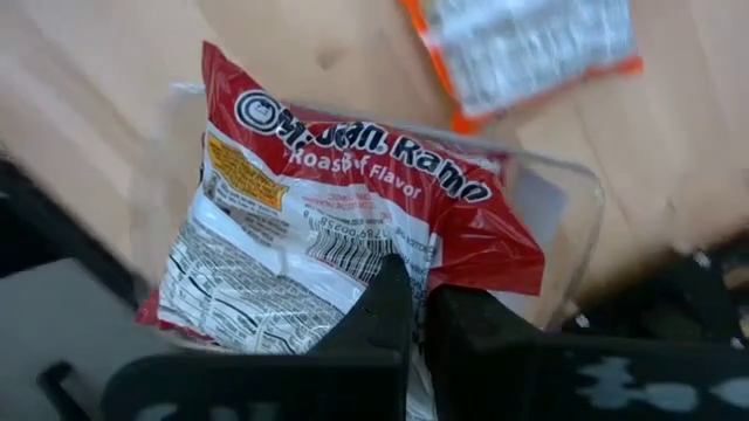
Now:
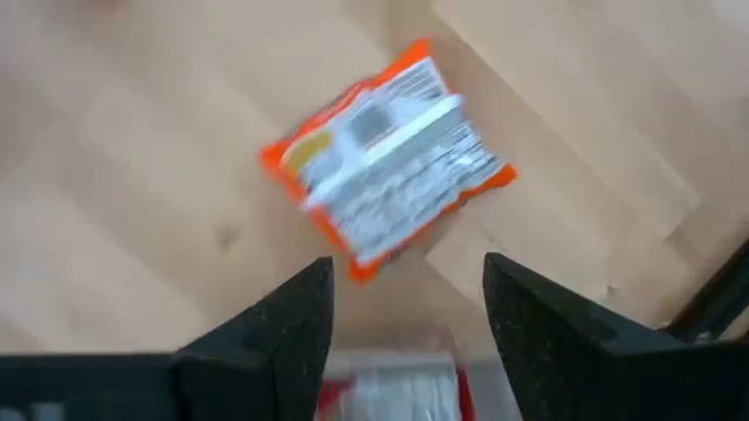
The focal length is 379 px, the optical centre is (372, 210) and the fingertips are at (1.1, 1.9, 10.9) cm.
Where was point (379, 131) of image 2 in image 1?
out of view
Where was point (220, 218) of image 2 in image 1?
[325, 37]
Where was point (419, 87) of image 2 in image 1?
out of view
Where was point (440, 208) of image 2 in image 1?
[562, 79]
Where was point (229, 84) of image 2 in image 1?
out of view
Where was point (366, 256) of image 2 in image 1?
[476, 108]
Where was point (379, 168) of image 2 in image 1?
[514, 21]
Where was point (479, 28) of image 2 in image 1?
out of view
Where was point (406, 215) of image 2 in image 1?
[528, 76]
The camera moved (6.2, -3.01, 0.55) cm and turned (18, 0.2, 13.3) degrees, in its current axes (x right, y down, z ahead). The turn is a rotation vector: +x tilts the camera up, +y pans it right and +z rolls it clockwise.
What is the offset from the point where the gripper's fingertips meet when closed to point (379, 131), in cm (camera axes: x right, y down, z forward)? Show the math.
In image 1: out of view, so can't triangulate
Depth by eye ≈ 24.3 cm
Right of the camera = (x − centre x) × depth ÷ focal length = (379 − 372) × 24.3 ÷ 379 = 0.4 cm
Down from the camera = (y − centre y) × depth ÷ focal length = (131 − 210) × 24.3 ÷ 379 = -5.1 cm
Offset = (right, down, depth) − fingertips = (0.4, -5.1, 24.3) − (1.1, 1.9, 10.9) = (-0.7, -7.0, 13.4) cm
Is that point where the fingertips would close? no
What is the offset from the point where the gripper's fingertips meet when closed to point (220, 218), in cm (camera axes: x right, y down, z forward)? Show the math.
In image 1: (325, 37)
Lens distortion: small
Without the rotation = (325, 37) rotated by (-18, -0.2, -13.3) degrees = (305, 179)
Parallax in x = 305 − 220 = 85 px
Pixels from centre = 305 − 372 = -67 px
Depth = (focal length × move right − pixels from centre × move ahead) ÷ parallax = (379 × 6.2 − (-67) × 0.55) ÷ 85 = (2349.8 − (-36.85)) ÷ 85 = 2386.65 ÷ 85 = 28.1 cm
Right of the camera = (x − centre x) × depth ÷ focal length = (220 − 372) × 28.1 ÷ 379 = -11.3 cm
Down from the camera = (y − centre y) × depth ÷ focal length = (218 − 210) × 28.1 ÷ 379 = 0.6 cm
Offset = (right, down, depth) − fingertips = (-11.3, 0.6, 28.1) − (1.1, 1.9, 10.9) = (-12.4, -1.3, 17.2) cm
Is that point where the fingertips would close? no
